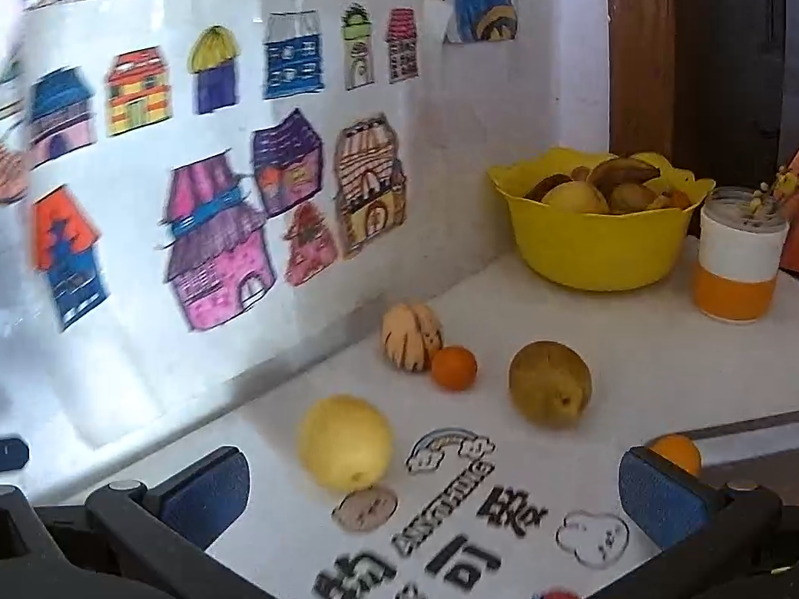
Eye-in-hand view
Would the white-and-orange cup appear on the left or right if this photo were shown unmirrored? Right.
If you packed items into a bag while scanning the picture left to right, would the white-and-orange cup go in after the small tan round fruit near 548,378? Yes.
